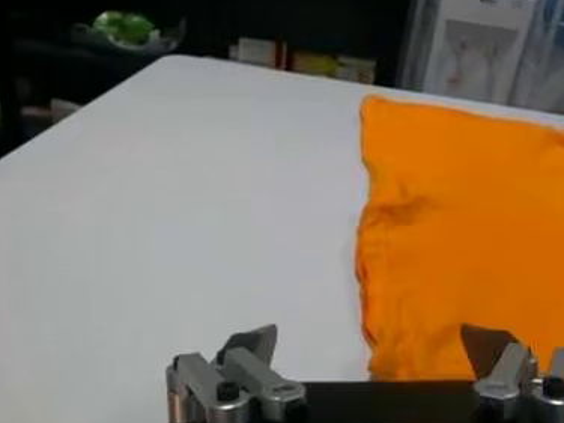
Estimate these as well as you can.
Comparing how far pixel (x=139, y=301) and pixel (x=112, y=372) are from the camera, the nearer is pixel (x=112, y=372).
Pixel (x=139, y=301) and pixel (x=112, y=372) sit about 1.9 inches from each other.
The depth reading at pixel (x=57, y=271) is 11.6 inches.
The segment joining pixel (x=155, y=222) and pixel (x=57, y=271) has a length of 2.7 inches.
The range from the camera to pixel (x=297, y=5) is 74.5 inches.
